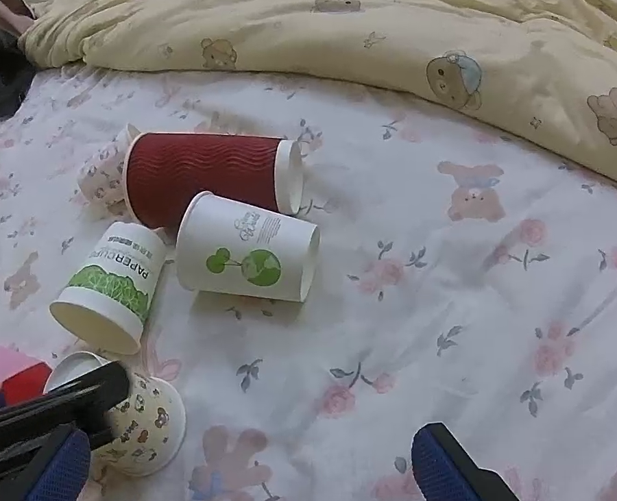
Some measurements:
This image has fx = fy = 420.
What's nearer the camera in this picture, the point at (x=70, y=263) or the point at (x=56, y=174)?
The point at (x=70, y=263) is closest.
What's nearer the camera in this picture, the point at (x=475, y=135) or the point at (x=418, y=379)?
The point at (x=418, y=379) is closest.
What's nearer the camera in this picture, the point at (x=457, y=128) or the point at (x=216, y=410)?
The point at (x=216, y=410) is closest.
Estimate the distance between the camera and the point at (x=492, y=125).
It's roughly 33.4 centimetres from the lens.
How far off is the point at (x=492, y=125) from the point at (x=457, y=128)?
The distance is about 3.2 centimetres.
